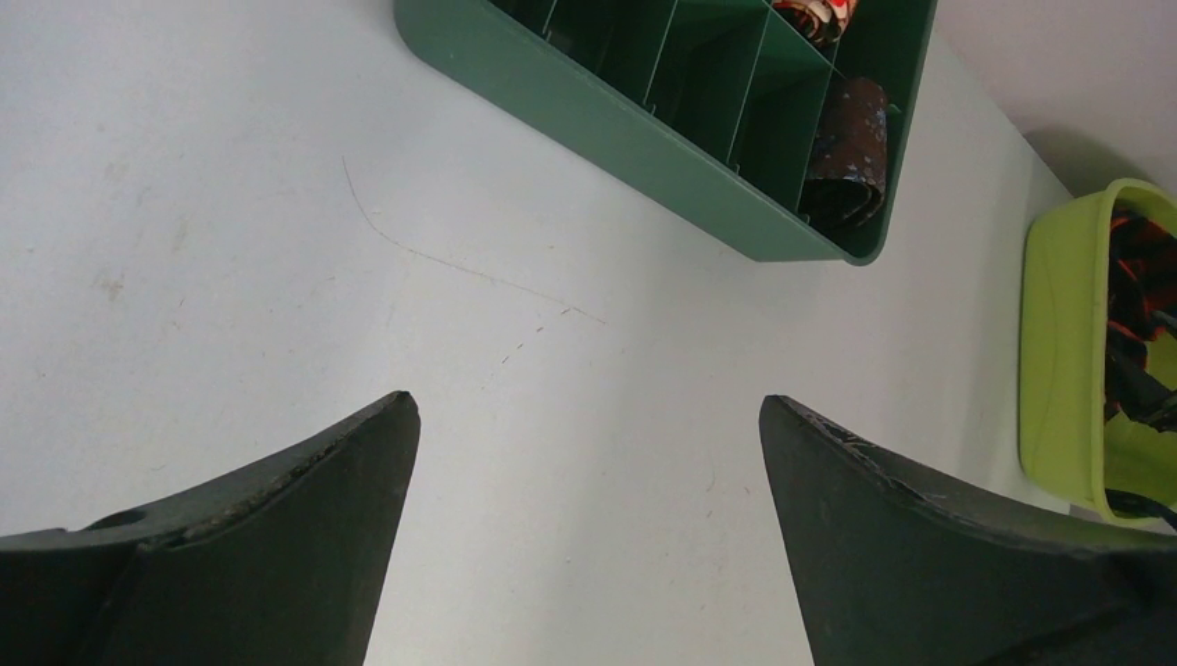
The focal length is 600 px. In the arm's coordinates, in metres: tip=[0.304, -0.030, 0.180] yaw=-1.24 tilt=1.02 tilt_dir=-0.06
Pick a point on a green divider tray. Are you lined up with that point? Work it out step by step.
Green divider tray: pixel (676, 86)
Spot straight below the gripper: (403, 376)
Offset right in the image ≈ 0.168 m
Offset up in the image ≈ 0.180 m
Image right, in the arm's axes = (cos(yaw), sin(yaw)) = (cos(-1.24), sin(-1.24)) = (0.325, -0.946)
Image up, in the arm's axes = (-sin(yaw), cos(yaw)) = (0.946, 0.325)
Move = offset right × image right + offset up × image up = 0.168 × (0.325, -0.946) + 0.180 × (0.946, 0.325) = (0.225, -0.100) m
Target = tip + move = (0.304, -0.030) + (0.225, -0.100) = (0.529, -0.130) m
Length of the move = √(0.225² + (-0.100)²) = 0.246 m
Lined up (within 0.02 m)? 0.246 ≥ 0.02, so no
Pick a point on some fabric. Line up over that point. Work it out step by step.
Fabric: pixel (844, 194)
Spot straight below the gripper: (403, 376)
Offset right in the image ≈ 0.250 m
Offset up in the image ≈ 0.109 m
Image right, in the arm's axes = (cos(yaw), sin(yaw)) = (cos(-1.24), sin(-1.24)) = (0.325, -0.946)
Image up, in the arm's axes = (-sin(yaw), cos(yaw)) = (0.946, 0.325)
Move = offset right × image right + offset up × image up = 0.250 × (0.325, -0.946) + 0.109 × (0.946, 0.325) = (0.184, -0.201) m
Target = tip + move = (0.304, -0.030) + (0.184, -0.201) = (0.488, -0.231) m
Length of the move = √(0.184² + (-0.201)²) = 0.273 m
Lined up before the move (within 0.02 m)? 0.273 ≥ 0.02, so no
